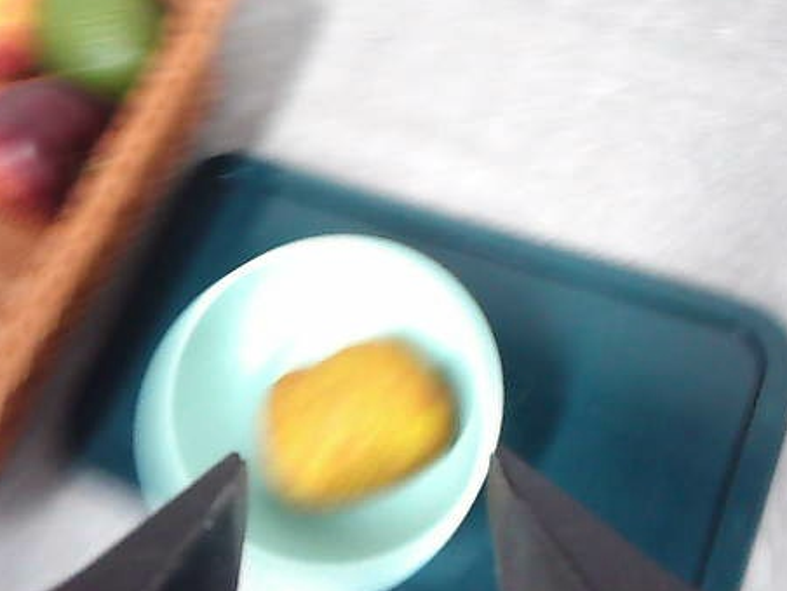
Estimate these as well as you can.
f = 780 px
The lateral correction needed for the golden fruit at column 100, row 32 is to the left.
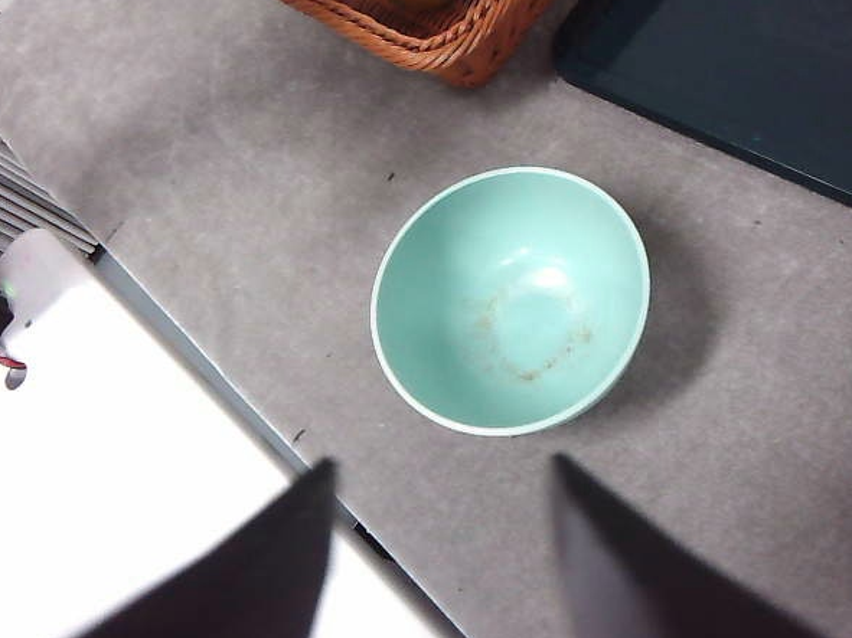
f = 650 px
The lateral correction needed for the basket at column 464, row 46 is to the right.
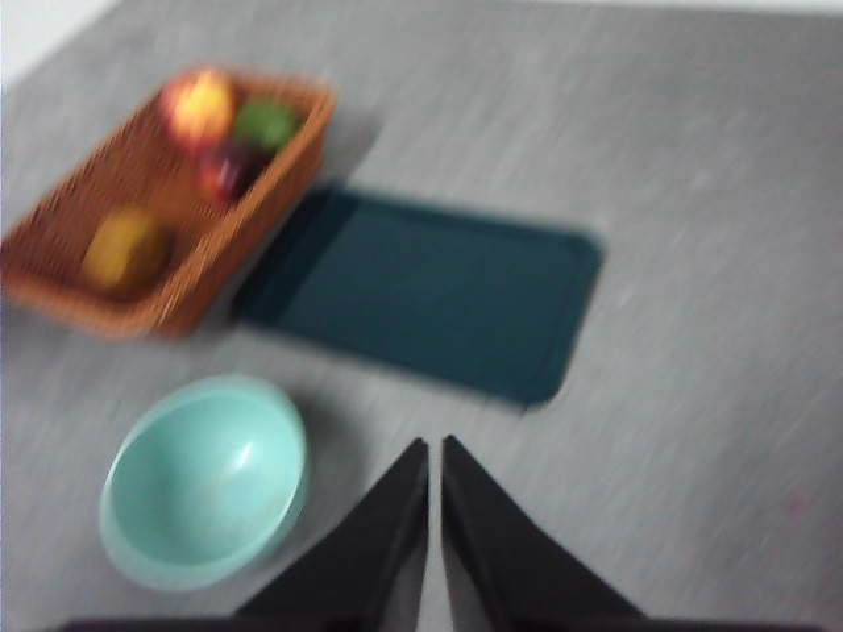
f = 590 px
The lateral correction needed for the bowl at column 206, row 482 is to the left.
